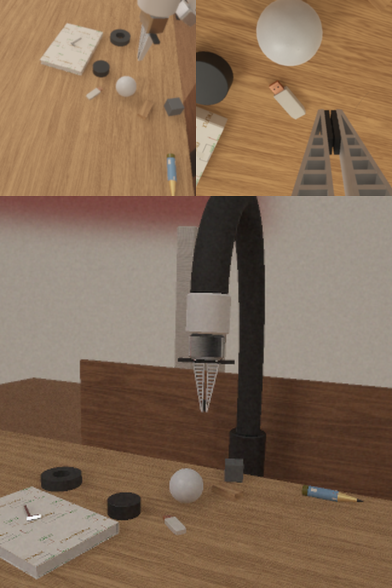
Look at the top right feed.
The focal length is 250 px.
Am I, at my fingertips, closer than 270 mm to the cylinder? Yes
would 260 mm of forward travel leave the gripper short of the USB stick No
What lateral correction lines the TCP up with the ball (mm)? 23 mm left
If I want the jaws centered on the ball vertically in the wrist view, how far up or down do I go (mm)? 8 mm up
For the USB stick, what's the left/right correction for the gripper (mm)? 31 mm left
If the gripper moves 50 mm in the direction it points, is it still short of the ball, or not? Yes
